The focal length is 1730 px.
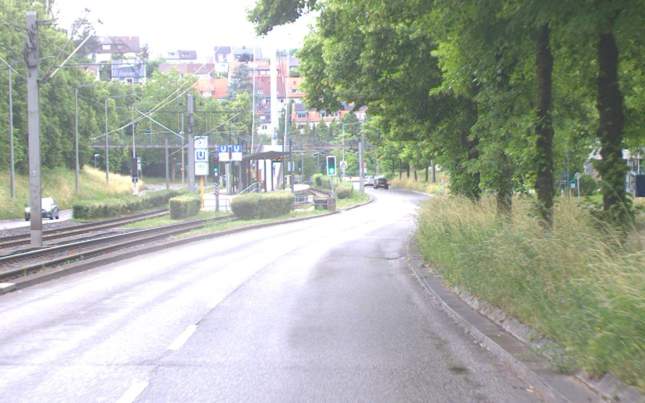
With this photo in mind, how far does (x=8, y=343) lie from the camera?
18.0 m

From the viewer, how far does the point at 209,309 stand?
23330 millimetres

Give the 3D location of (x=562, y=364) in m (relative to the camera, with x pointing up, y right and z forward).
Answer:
(-1.39, 2.06, 14.86)

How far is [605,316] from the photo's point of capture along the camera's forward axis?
12.5m

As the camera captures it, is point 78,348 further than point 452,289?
No

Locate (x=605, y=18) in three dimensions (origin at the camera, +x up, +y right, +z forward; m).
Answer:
(1.83, 2.86, 17.47)

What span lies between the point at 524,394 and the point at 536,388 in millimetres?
352

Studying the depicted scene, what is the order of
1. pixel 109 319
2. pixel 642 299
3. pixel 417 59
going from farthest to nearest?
pixel 417 59, pixel 109 319, pixel 642 299

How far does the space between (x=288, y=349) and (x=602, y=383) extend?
16.6 ft

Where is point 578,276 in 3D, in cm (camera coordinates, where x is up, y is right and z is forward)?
(-70, 240, 1619)

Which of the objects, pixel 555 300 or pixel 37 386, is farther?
pixel 555 300

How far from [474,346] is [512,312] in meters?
2.05

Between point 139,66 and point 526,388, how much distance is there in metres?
38.8

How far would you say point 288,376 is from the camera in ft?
48.5

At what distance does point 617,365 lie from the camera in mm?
12877

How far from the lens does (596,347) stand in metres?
13.8

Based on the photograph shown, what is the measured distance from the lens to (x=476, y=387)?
1458cm

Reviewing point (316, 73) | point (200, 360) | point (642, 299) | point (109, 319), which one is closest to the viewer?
point (642, 299)

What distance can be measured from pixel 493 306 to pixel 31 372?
7911mm

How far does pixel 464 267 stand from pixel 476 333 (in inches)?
353

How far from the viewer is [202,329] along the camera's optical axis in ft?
64.0

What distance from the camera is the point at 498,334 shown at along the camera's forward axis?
61.5ft

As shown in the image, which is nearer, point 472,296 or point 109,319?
point 109,319
